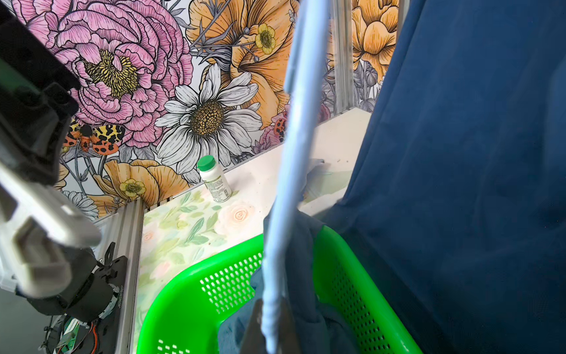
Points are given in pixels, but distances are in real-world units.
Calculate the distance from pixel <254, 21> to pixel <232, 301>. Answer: 57.3 centimetres
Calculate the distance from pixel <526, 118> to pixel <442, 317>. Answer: 20.1 centimetres
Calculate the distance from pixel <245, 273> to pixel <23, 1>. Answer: 59.1 centimetres
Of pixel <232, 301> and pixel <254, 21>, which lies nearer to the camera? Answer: Pixel <232, 301>
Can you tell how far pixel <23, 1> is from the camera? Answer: 37.1 centimetres
